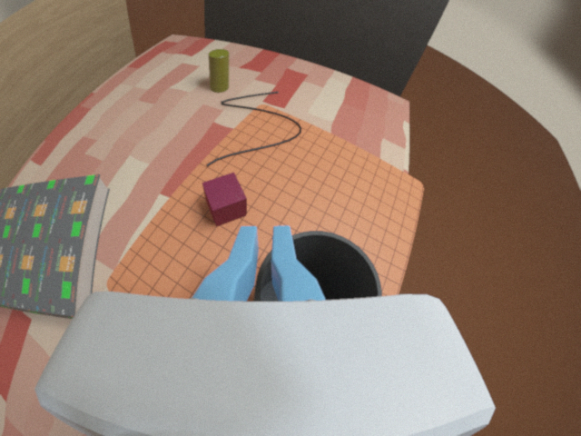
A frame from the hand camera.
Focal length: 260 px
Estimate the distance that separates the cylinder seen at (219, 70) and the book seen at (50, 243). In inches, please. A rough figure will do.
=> around 12 in
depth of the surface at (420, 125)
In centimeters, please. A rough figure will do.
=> around 183 cm
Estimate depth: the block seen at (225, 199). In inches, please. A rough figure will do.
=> around 9 in
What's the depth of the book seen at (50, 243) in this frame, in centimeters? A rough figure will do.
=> around 18 cm
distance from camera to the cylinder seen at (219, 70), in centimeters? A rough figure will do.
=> around 32 cm
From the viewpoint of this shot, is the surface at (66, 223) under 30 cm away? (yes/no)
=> yes
